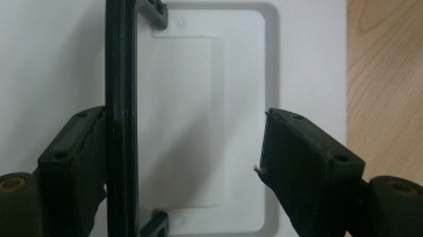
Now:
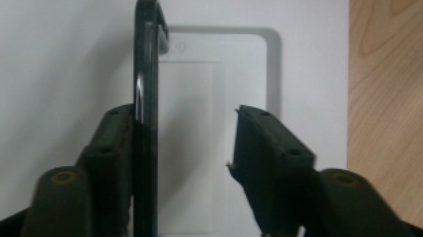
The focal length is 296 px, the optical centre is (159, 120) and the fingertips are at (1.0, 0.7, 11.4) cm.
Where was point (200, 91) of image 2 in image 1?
[200, 68]
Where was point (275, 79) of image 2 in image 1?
[273, 56]
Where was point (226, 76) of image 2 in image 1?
[225, 53]
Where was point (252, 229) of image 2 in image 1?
[256, 204]
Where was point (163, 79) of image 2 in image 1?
[163, 56]
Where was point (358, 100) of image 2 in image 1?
[357, 77]
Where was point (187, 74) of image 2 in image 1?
[186, 50]
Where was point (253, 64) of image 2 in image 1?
[251, 41]
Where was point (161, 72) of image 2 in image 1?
[159, 50]
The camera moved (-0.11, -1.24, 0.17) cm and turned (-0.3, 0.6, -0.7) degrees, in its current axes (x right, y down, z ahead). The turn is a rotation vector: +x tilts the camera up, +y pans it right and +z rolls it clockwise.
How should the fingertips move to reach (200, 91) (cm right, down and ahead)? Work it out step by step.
Same point in image 1: (200, 68)
Lens distortion: small
Without the rotation = (200, 68) rotated by (0.3, -0.6, 0.7) degrees = (198, 67)
Shift in y = 67 - 91 = -24 px
Pixels from centre = 67 - 120 = -53 px
Depth = (focal length * move down - pixels from centre * move ahead) / shift = (296 * (-1.24) - (-53) * 0.17) / (-24) = (-367.04 - (-9.01)) / (-24) = -358.03 / (-24) = 14.9 cm
Right of the camera = (x - centre x) * depth / focal length = (200 - 159) * 14.9 / 296 = 2.1 cm
Down from the camera = (y - centre y) * depth / focal length = (91 - 120) * 14.9 / 296 = -1.5 cm
Offset = (right, down, depth) - fingertips = (2.1, -1.5, 14.9) - (1.0, 0.7, 11.4) = (1.1, -2.2, 3.5) cm
Between the fingers? no
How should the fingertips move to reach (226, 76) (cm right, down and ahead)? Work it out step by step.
Same point in image 1: (225, 53)
Lens distortion: small
Without the rotation = (225, 53) rotated by (0.3, -0.6, 0.7) degrees = (223, 52)
Shift in y = 52 - 76 = -24 px
Pixels from centre = 52 - 120 = -68 px
Depth = (focal length * move down - pixels from centre * move ahead) / shift = (296 * (-1.24) - (-68) * 0.17) / (-24) = (-367.04 - (-11.56)) / (-24) = -355.48 / (-24) = 14.8 cm
Right of the camera = (x - centre x) * depth / focal length = (226 - 159) * 14.8 / 296 = 3.4 cm
Down from the camera = (y - centre y) * depth / focal length = (76 - 120) * 14.8 / 296 = -2.2 cm
Offset = (right, down, depth) - fingertips = (3.4, -2.2, 14.8) - (1.0, 0.7, 11.4) = (2.4, -2.9, 3.4) cm
Between the fingers? no
